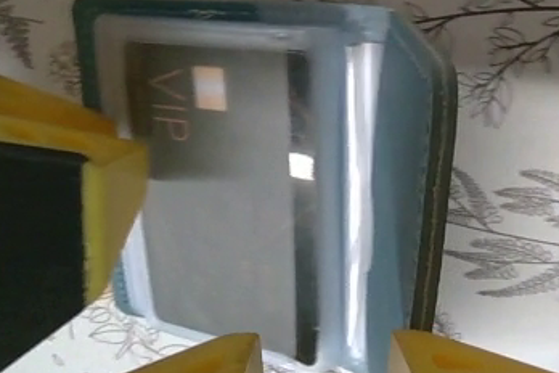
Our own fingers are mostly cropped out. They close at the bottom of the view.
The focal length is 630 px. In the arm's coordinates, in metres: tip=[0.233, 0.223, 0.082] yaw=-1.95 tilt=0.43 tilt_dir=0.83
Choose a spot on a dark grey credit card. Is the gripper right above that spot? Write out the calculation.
Dark grey credit card: pixel (222, 116)
Going straight down, the gripper lands at: (424, 203)
Error right in the picture ≈ -0.051 m
Error up in the picture ≈ 0.017 m
Picture right, in the arm's axes = (cos(yaw), sin(yaw)) = (cos(-1.95), sin(-1.95)) = (-0.370, -0.929)
Picture up, in the arm's axes = (-sin(yaw), cos(yaw)) = (0.929, -0.370)
Move = error right × picture right + error up × picture up = -0.051 × (-0.370, -0.929) + 0.017 × (0.929, -0.370) = (0.035, 0.041) m
Target = tip + move = (0.233, 0.223) + (0.035, 0.041) = (0.268, 0.264) m
Distance to move = √(0.035² + 0.041²) = 0.054 m
Lined up (within 0.02 m)? 0.054 ≥ 0.02, so no
